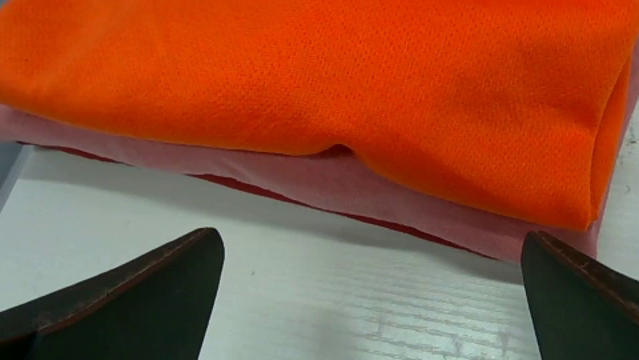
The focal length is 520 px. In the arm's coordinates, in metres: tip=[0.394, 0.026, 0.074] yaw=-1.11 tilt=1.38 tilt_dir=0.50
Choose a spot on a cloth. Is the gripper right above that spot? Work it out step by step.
Cloth: pixel (431, 14)
Going straight down, the gripper lands at: (401, 297)
Gap right in the image ≈ 0.022 m
Gap up in the image ≈ 0.055 m
Image right, in the arm's axes = (cos(yaw), sin(yaw)) = (cos(-1.11), sin(-1.11)) = (0.445, -0.896)
Image up, in the arm's axes = (-sin(yaw), cos(yaw)) = (0.896, 0.445)
Move = gap right × image right + gap up × image up = 0.022 × (0.445, -0.896) + 0.055 × (0.896, 0.445) = (0.059, 0.005) m
Goal = tip + move = (0.394, 0.026) + (0.059, 0.005) = (0.453, 0.031) m
Length of the move = √(0.059² + 0.005²) = 0.059 m
Lined up (within 0.02 m)? 0.059 ≥ 0.02, so no
